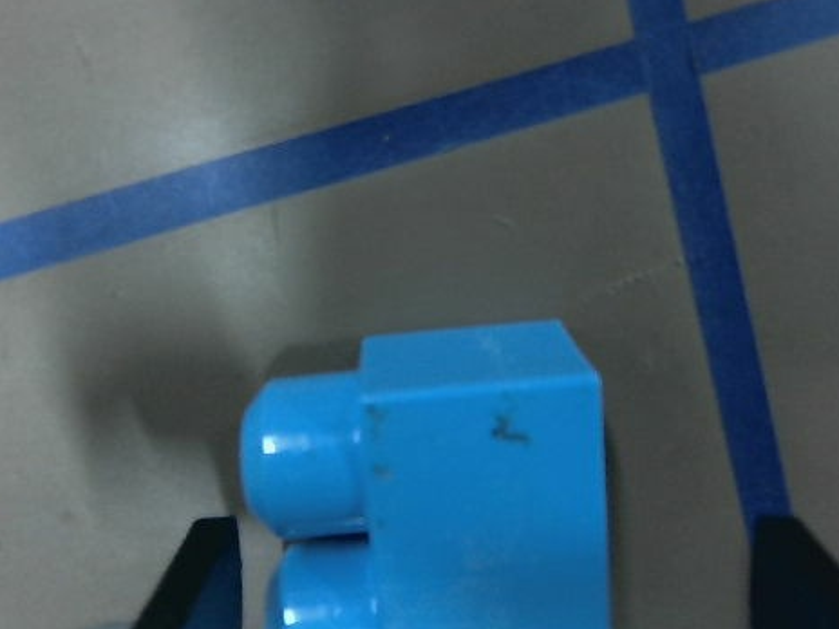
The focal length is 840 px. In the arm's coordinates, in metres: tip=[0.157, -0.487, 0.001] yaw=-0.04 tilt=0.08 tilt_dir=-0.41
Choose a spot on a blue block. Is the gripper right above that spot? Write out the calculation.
Blue block: pixel (451, 456)
Where the gripper would land: (502, 529)
Gap right in the picture ≈ -0.011 m
Gap up in the picture ≈ 0.026 m
Picture right, in the arm's axes = (cos(yaw), sin(yaw)) = (cos(-0.04), sin(-0.04)) = (0.999, -0.040)
Picture up, in the arm's axes = (-sin(yaw), cos(yaw)) = (0.040, 0.999)
Move = gap right × picture right + gap up × picture up = -0.011 × (0.999, -0.040) + 0.026 × (0.040, 0.999) = (-0.010, 0.026) m
Goal = tip + move = (0.157, -0.487) + (-0.010, 0.026) = (0.147, -0.461) m
Length of the move = √((-0.010)² + 0.026²) = 0.028 m
Lined up (within 0.02 m)? 0.028 ≥ 0.02, so no
